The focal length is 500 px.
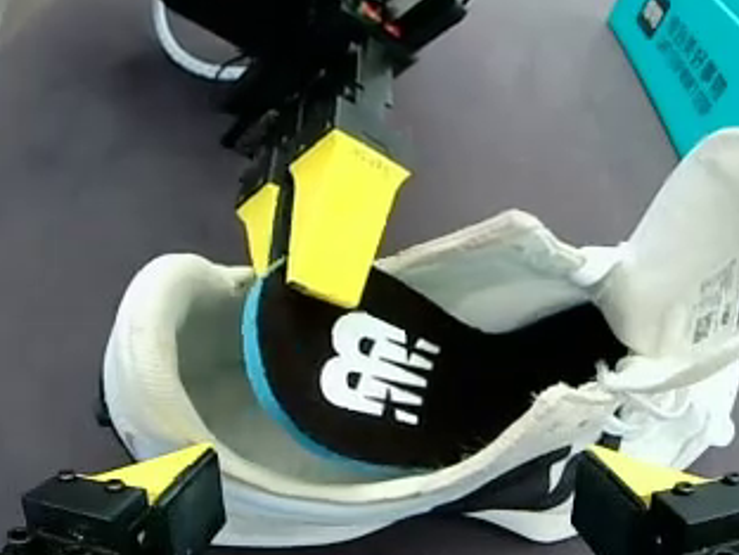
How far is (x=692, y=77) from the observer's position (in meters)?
0.375

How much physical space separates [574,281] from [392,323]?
0.211ft

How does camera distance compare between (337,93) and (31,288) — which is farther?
(31,288)

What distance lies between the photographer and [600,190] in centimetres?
34.1

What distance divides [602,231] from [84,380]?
1.065 feet

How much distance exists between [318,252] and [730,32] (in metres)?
0.437

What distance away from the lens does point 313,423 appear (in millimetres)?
117

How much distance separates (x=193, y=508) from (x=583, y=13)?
2.255 ft

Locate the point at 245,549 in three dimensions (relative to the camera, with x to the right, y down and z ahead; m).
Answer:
(-0.052, 0.110, 0.178)

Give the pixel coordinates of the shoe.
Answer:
(557,283)

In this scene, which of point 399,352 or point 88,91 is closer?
point 399,352

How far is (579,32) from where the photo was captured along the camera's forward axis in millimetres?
506

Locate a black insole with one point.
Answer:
(368, 378)

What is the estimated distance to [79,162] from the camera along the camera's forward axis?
27.1 cm

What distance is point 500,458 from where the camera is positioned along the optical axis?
0.118m

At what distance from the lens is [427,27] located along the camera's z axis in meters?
0.153

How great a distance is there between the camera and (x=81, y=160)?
0.273 meters

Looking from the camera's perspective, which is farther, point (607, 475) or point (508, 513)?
point (508, 513)

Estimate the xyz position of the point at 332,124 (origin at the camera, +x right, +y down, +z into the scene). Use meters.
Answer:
(-0.010, -0.039, 0.123)
